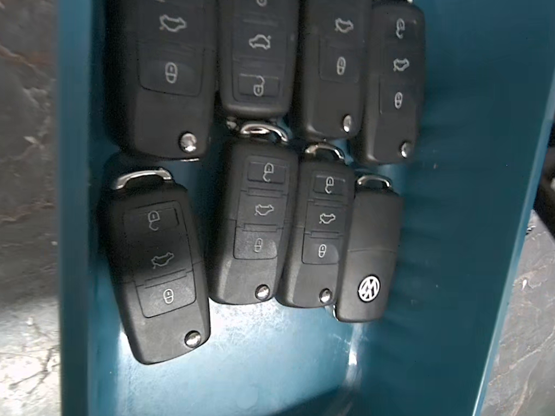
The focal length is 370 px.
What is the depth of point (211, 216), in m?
0.151
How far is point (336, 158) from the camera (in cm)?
16.0
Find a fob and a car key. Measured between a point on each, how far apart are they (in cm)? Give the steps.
Fob: pixel (149, 217), depth: about 12.8 cm
Car key: pixel (327, 176), depth: about 15.6 cm
Gap in the image plane: about 7.1 cm
Depth gap = 15.6 - 12.8 = 2.8 cm
Straight-line distance = sqrt(gap in the image plane^2 + depth gap^2) = sqrt(7.1^2 + 2.8^2) = 7.6 cm
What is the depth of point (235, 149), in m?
0.138
